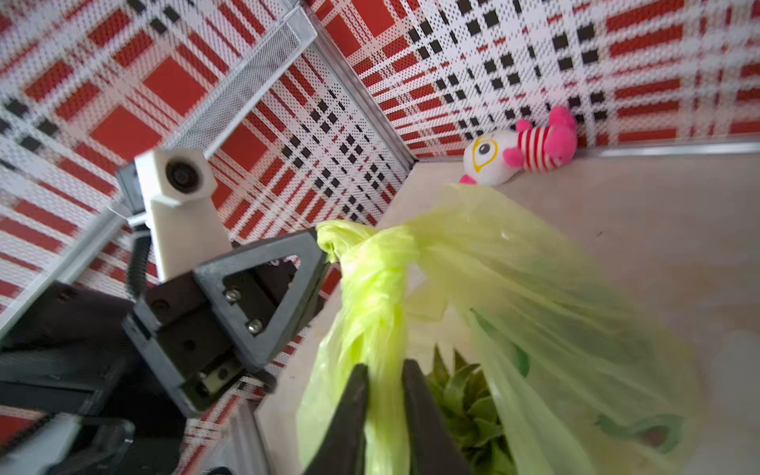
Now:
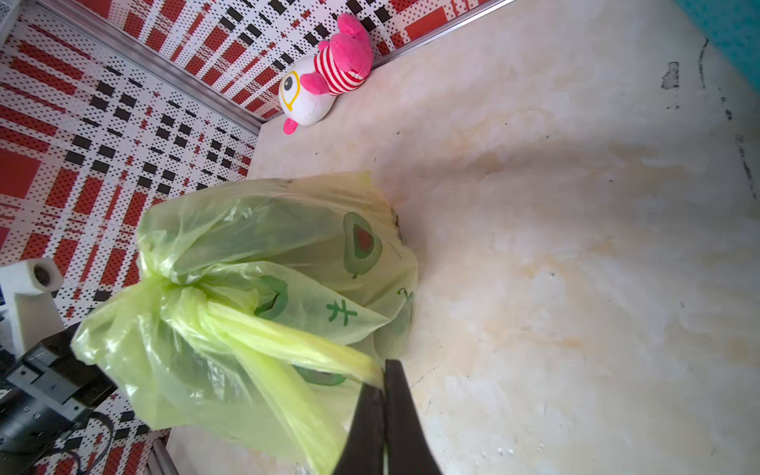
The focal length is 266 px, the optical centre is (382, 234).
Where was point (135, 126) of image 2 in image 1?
[329, 139]
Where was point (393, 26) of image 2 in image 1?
[604, 128]
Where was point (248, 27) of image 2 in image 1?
[458, 92]
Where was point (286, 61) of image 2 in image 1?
[472, 123]
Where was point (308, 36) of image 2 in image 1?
[508, 111]
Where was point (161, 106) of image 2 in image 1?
[350, 127]
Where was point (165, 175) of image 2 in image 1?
[333, 181]
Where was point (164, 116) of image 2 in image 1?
[349, 136]
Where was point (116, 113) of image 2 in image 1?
[322, 126]
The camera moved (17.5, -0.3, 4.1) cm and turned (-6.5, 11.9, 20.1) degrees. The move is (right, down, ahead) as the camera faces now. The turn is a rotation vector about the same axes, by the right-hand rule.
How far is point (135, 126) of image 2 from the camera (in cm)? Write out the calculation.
Match in image 1: (329, 139)
Lens distortion: small, but non-square pixels can throw off triangulation
Estimated depth ≈ 56.1 cm
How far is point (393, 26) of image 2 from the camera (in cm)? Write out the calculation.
Match in image 1: (604, 128)
Lens distortion: small, but non-square pixels can throw off triangulation
Estimated depth ≈ 44.1 cm
